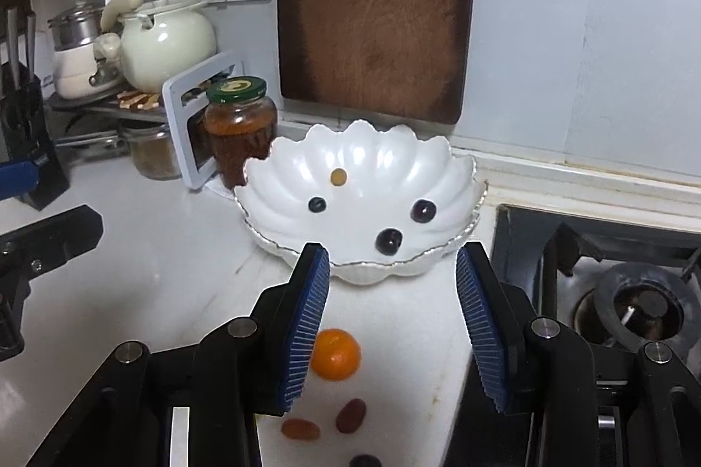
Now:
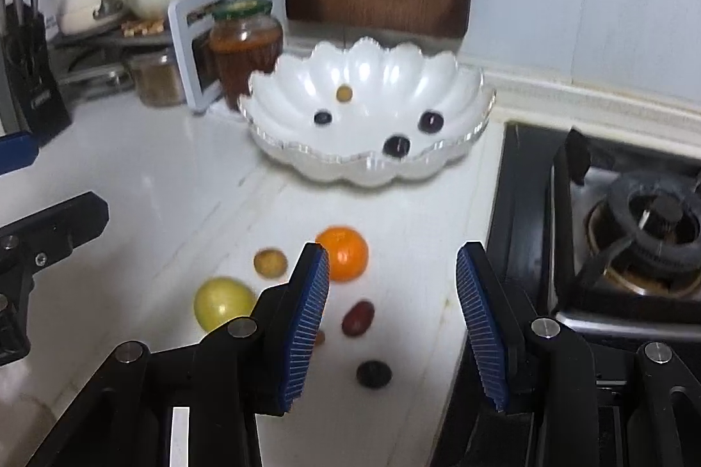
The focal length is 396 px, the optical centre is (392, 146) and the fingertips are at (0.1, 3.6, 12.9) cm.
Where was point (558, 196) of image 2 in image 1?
[546, 288]
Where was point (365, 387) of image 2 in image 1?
out of view
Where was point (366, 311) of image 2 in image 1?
[358, 410]
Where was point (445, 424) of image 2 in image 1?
out of view
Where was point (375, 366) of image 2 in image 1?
[366, 460]
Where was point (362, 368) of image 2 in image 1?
[354, 462]
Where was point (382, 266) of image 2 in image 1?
[374, 363]
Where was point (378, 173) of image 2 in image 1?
[371, 274]
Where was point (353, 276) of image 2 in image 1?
[345, 376]
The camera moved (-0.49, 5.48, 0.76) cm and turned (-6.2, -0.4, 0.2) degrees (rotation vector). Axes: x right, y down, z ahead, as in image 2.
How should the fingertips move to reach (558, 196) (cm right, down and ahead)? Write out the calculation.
In image 1: (546, 288)
Lens distortion: too large to triangulate
Depth: about 33.5 cm
Right of the camera: about 15.1 cm
Down from the camera: about 4.5 cm
From the fingertips = (right, down, depth) - fingertips = (15.1, 4.5, 33.5) - (0.1, 3.6, 12.9) = (15.0, 0.9, 20.6) cm
Between the fingers? no
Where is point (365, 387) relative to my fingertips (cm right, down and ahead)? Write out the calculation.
In image 1: out of view, so can't triangulate
Depth: about 22.6 cm
Right of the camera: about -1.8 cm
Down from the camera: about 15.9 cm
From the fingertips = (right, down, depth) - fingertips = (-1.8, 15.9, 22.6) - (0.1, 3.6, 12.9) = (-1.9, 12.3, 9.7) cm
Between the fingers? no
